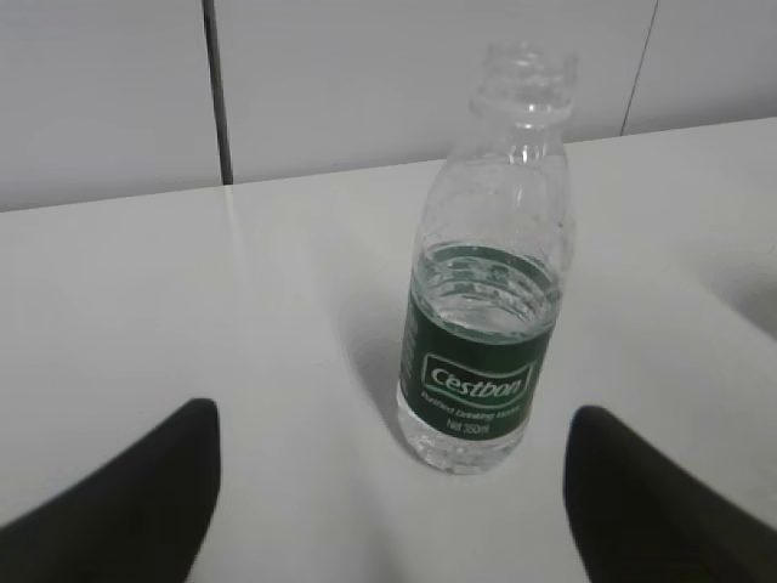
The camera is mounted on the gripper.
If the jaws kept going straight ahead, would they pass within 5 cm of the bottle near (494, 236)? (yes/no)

yes

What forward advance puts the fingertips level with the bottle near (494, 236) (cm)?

9.6 cm

